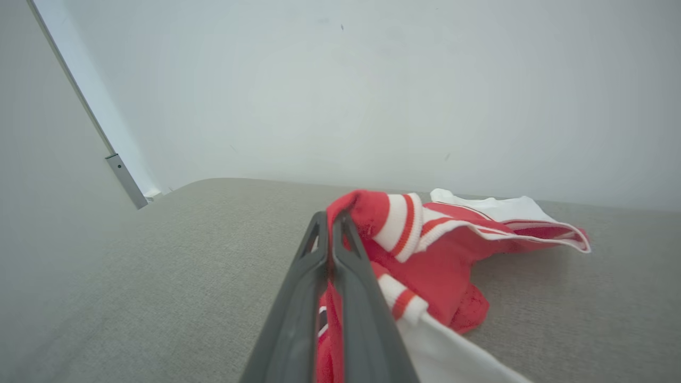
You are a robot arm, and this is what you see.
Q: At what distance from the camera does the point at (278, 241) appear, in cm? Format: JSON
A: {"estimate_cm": 31.8}
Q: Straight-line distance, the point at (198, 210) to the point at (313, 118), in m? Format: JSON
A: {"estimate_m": 0.304}
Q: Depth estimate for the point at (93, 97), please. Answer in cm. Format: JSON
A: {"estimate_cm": 85.1}
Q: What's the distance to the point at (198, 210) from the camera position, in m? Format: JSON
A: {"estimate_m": 0.441}
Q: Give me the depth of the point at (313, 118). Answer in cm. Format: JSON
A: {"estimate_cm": 57.6}
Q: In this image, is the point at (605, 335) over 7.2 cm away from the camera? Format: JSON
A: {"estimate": true}
